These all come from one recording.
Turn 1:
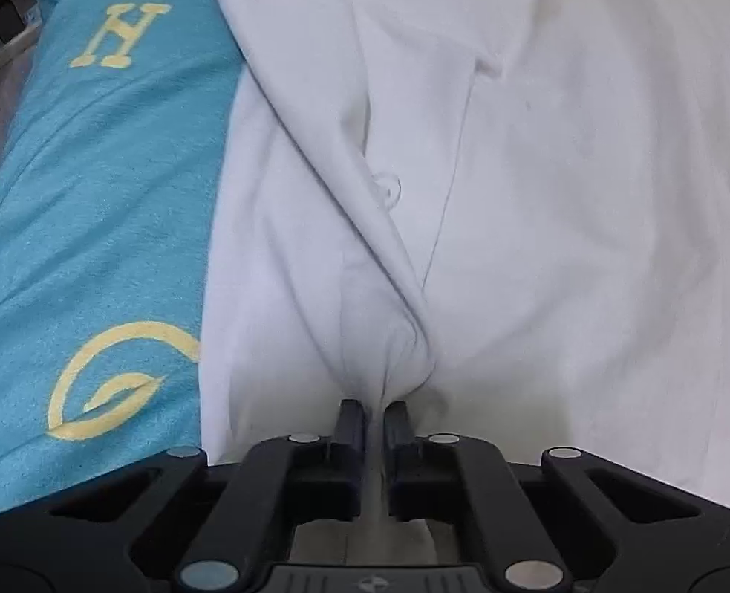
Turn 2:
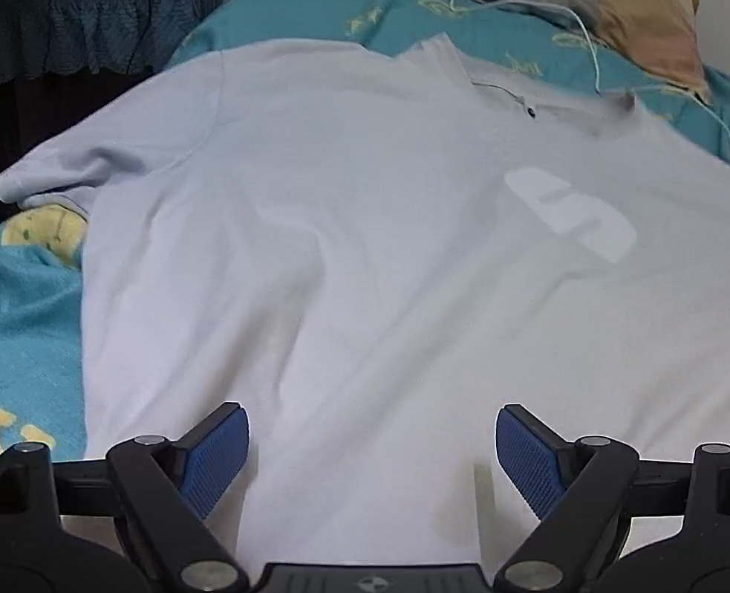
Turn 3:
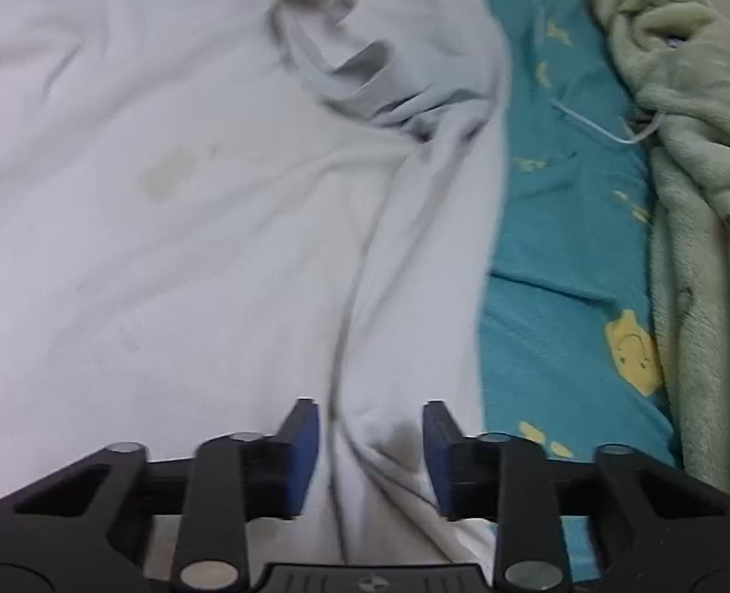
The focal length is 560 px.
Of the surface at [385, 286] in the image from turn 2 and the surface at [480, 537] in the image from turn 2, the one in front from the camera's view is the surface at [480, 537] in the image from turn 2.
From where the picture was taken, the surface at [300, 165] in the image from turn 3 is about 26.7 centimeters away.
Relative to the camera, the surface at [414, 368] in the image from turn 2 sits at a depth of 21.9 centimeters.
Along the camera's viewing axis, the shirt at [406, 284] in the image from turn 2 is 25.4 centimeters out.
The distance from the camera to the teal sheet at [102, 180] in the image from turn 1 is 21.2 centimeters.
